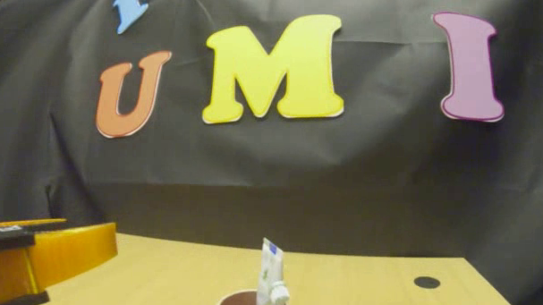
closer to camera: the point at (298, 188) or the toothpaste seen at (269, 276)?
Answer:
The toothpaste seen at (269, 276) is the nearer one.
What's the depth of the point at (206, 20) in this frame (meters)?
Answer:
Its depth is about 0.788 meters.
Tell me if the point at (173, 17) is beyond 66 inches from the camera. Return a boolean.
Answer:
False
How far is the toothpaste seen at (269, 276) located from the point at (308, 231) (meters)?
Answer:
The distance is about 0.421 meters.
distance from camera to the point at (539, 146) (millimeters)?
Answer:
453 millimeters.
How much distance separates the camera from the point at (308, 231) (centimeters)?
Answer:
About 65.5 centimeters.
